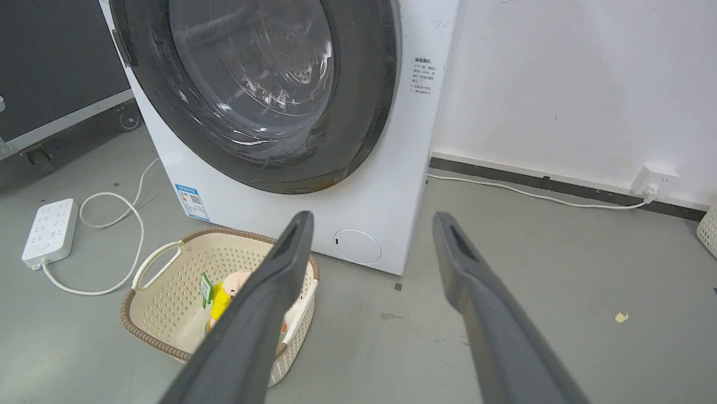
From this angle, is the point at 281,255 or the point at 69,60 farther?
the point at 69,60

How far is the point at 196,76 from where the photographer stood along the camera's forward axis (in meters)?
0.536

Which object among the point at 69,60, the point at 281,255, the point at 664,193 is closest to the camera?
the point at 281,255

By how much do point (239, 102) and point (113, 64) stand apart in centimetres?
92.9

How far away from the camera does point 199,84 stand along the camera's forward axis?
1.779 ft

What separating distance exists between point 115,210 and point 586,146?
1433 mm

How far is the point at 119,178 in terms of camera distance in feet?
3.243

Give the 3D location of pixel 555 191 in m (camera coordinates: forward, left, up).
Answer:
(0.966, -0.671, 0.037)

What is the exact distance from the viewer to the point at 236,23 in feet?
1.570

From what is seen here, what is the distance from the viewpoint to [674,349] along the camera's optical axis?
0.564 m

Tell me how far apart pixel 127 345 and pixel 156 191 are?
52.3cm

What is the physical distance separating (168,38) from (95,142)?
1.028 metres

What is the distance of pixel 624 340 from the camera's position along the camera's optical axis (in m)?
0.585

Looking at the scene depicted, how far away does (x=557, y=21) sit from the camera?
27.99 inches

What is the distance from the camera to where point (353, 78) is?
39.9 cm

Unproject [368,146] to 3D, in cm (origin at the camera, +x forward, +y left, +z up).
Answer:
(43.4, -1.5, 8.2)

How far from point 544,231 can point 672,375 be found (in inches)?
16.25

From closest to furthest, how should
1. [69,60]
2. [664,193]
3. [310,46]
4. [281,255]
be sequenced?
[281,255] → [310,46] → [664,193] → [69,60]

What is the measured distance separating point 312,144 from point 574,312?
681mm

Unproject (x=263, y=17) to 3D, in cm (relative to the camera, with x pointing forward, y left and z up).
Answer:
(45.9, 15.0, 29.1)

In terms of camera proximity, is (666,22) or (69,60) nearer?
(666,22)

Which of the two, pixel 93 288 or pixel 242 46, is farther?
pixel 93 288

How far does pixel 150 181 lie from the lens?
97.9 centimetres
